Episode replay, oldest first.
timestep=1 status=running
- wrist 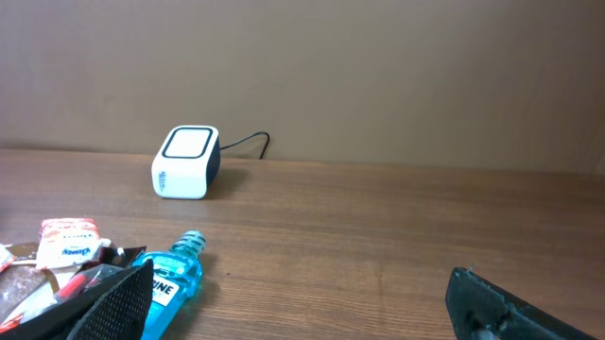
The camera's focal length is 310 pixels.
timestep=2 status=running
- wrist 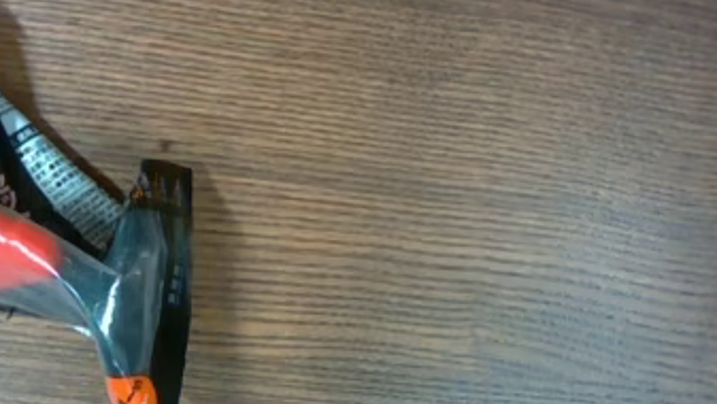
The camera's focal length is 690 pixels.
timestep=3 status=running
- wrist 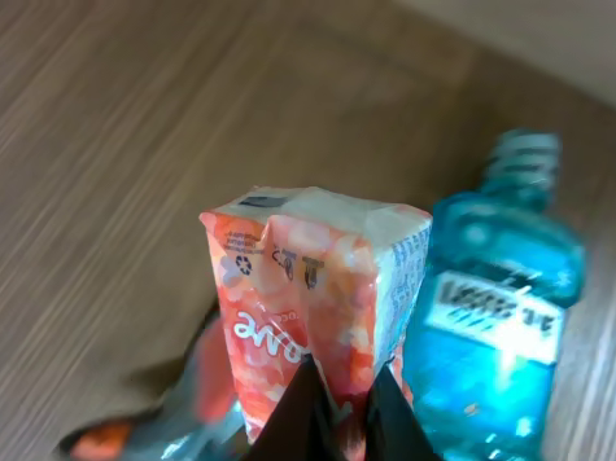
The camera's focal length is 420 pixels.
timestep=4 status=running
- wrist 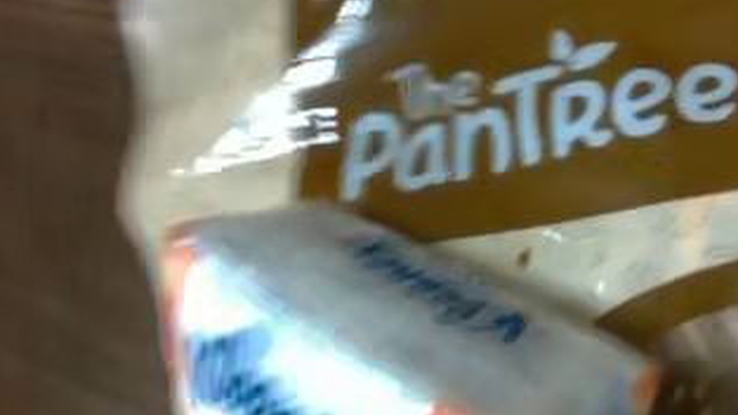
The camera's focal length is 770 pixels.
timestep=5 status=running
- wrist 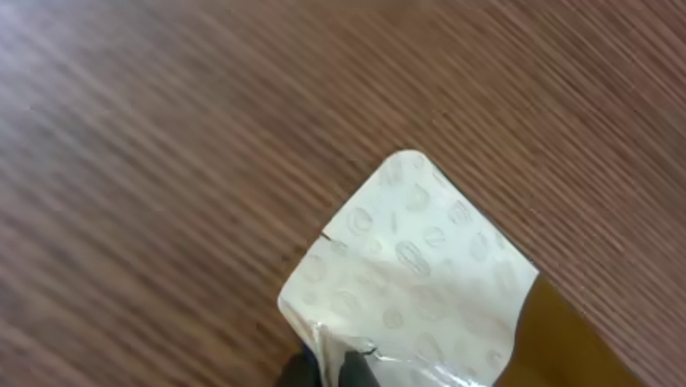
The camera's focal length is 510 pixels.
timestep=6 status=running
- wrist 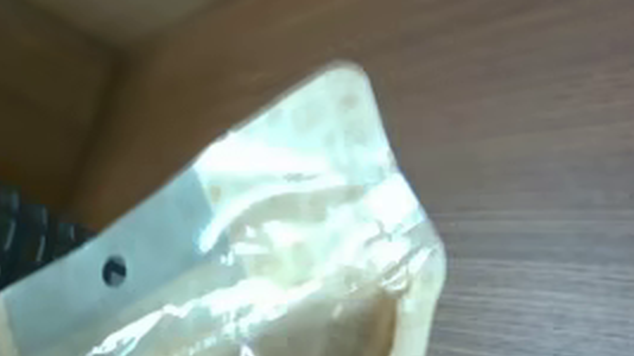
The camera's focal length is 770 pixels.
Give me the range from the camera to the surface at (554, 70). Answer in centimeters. 40.4
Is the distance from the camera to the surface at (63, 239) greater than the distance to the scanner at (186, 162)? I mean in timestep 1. no
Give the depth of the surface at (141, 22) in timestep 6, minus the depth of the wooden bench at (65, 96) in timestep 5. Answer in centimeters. 74.7
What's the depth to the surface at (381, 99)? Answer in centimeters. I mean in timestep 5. 11.1
